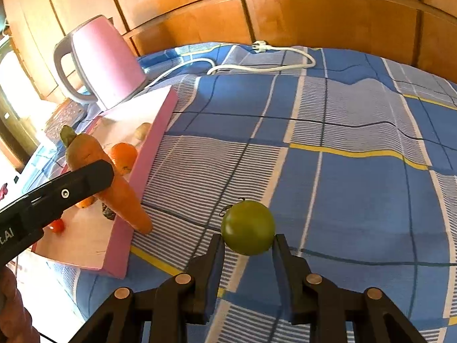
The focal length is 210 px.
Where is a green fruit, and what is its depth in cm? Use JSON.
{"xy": [247, 226], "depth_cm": 11.3}
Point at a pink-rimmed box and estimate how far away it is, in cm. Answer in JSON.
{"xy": [95, 243], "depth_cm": 17.5}
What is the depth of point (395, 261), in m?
0.12
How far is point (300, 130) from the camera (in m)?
0.22
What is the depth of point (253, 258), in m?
0.14
